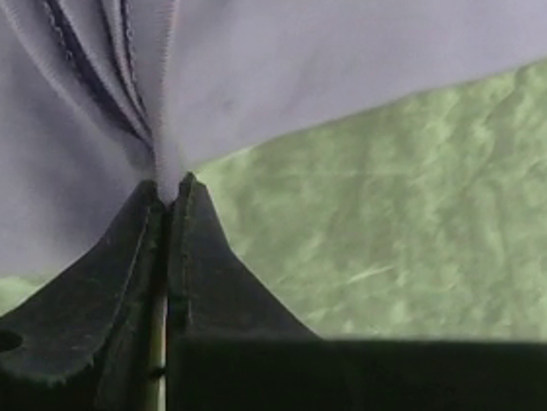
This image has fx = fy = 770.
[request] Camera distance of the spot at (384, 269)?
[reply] about 26.7 cm
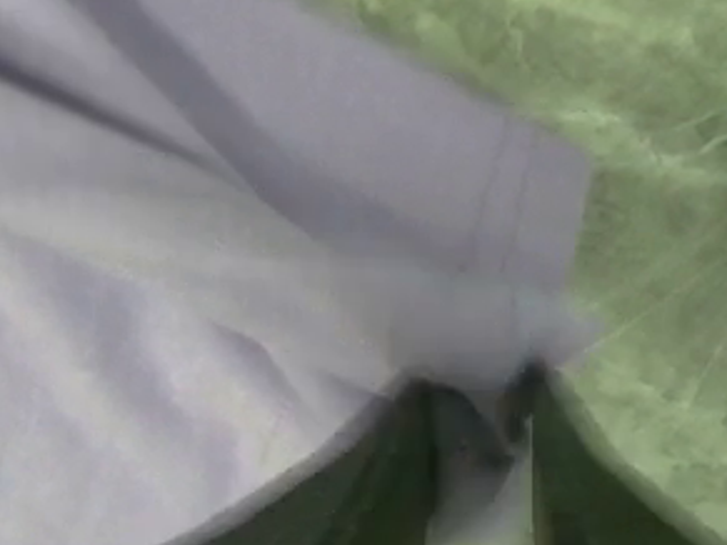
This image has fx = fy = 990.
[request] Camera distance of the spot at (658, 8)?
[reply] about 20.2 cm
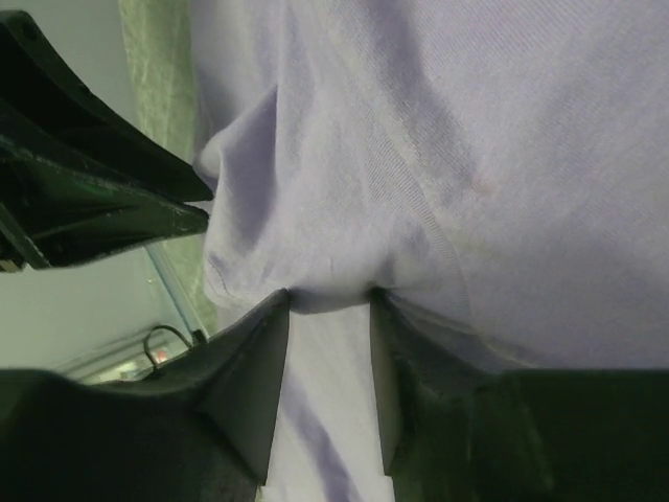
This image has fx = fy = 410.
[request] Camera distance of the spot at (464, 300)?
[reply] about 11.8 cm
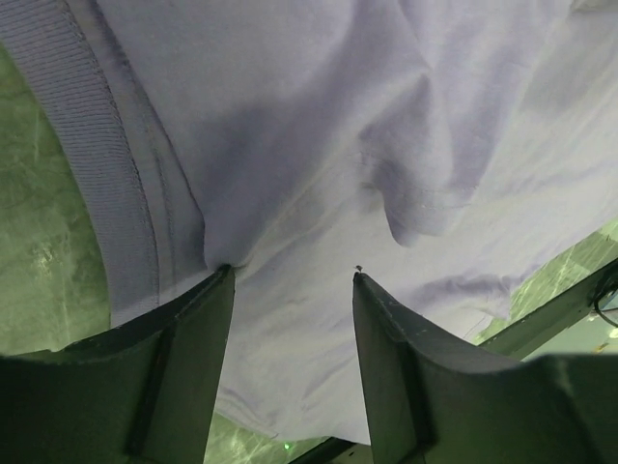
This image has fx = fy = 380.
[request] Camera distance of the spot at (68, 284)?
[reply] about 13.2 cm
